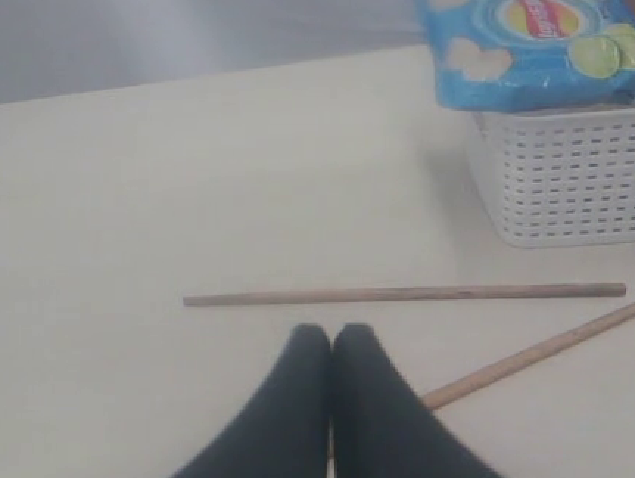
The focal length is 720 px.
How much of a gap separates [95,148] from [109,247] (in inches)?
5.13

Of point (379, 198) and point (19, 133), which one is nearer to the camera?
point (379, 198)

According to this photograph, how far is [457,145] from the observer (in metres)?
0.523

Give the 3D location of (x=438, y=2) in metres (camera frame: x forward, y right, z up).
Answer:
(0.420, 0.071, 0.140)

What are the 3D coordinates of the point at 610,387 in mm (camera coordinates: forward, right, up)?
(345, 138, -69)

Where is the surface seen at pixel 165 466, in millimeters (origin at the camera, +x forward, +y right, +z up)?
(327, -66, -99)

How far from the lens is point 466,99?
0.367m

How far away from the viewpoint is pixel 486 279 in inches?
16.20

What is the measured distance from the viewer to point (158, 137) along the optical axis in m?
0.571

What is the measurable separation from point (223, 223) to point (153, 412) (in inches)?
5.86

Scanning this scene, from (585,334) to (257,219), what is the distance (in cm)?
21.5

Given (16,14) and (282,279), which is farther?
(16,14)

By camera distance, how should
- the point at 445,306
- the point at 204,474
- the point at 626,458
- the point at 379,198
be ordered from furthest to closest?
1. the point at 379,198
2. the point at 445,306
3. the point at 626,458
4. the point at 204,474

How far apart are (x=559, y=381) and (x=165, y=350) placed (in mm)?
202

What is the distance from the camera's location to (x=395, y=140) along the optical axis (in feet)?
1.754

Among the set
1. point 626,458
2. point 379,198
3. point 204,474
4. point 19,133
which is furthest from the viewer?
point 19,133

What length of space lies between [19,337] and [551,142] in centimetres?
31.1

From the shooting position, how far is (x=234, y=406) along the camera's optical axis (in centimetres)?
34.9

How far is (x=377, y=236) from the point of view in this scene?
0.450 metres

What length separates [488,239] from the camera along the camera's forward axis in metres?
0.438

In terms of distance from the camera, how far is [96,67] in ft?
2.210

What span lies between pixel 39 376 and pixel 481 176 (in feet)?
0.927

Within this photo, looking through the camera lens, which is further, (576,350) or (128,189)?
(128,189)
